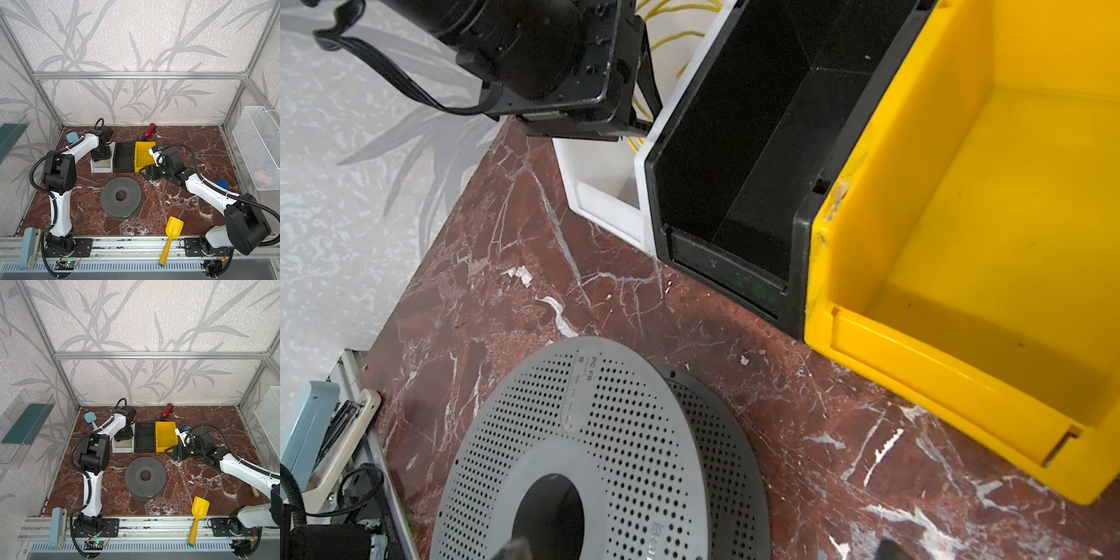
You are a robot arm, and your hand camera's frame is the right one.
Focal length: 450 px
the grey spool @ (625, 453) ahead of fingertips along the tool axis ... 4.2 inches
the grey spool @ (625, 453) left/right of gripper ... Left
